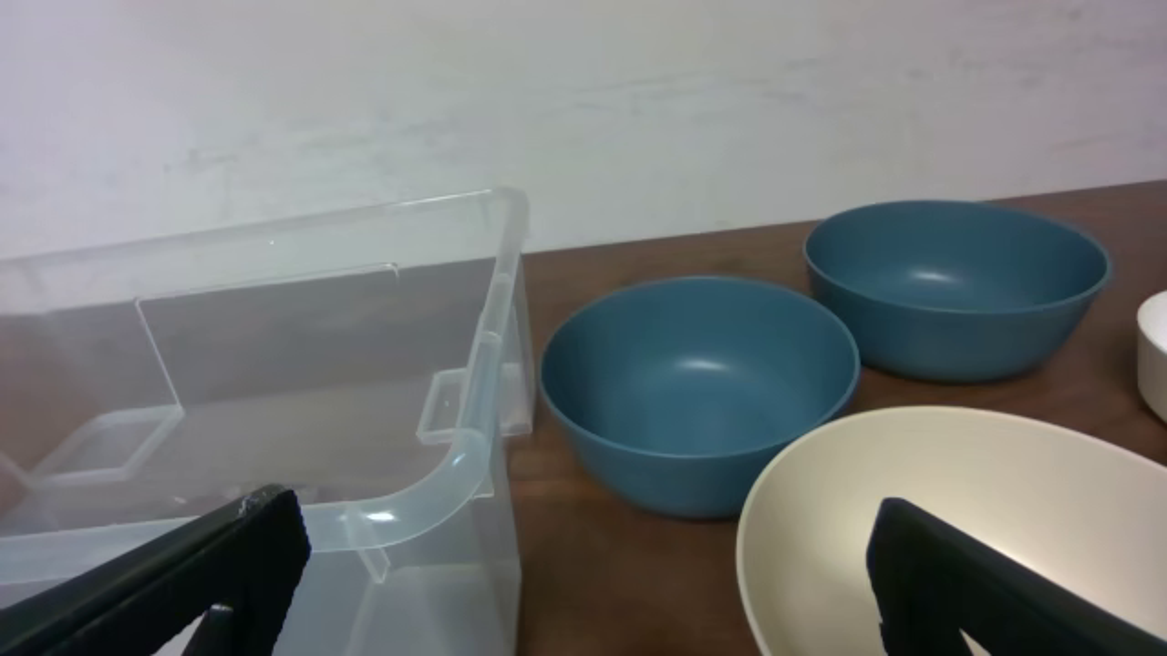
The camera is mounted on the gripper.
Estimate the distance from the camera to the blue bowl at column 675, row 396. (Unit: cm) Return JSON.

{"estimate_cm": 38.6}

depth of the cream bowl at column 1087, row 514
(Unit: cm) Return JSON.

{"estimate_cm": 22.6}

